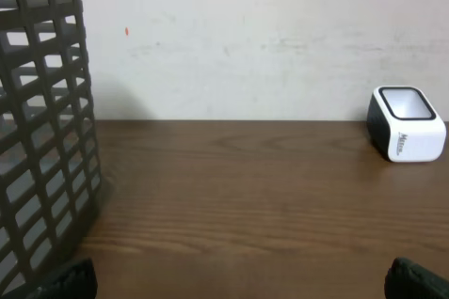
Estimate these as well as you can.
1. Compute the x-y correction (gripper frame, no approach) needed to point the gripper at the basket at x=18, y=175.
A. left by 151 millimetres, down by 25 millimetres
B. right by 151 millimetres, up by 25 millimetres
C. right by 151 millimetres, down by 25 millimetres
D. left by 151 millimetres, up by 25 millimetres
A. left by 151 millimetres, down by 25 millimetres
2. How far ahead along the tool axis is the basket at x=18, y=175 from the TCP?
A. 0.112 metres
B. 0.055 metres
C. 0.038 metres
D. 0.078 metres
A. 0.112 metres
